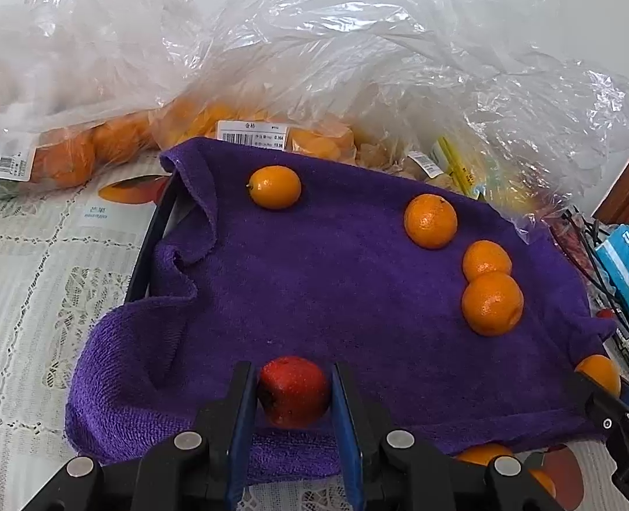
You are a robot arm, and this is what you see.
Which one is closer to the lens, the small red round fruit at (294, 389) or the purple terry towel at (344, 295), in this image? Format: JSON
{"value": "small red round fruit"}
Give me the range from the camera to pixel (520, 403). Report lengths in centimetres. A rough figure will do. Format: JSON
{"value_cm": 19}
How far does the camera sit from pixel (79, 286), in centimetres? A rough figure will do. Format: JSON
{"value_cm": 17}
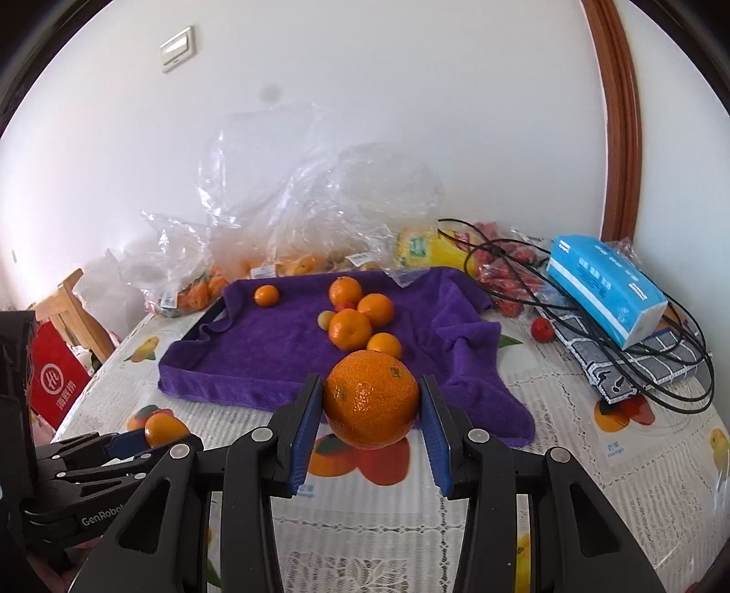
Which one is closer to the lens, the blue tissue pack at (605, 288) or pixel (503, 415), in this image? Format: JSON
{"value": "pixel (503, 415)"}
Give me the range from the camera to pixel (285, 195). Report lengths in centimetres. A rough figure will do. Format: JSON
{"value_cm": 32}
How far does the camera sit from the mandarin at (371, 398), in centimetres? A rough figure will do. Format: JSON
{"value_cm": 10}
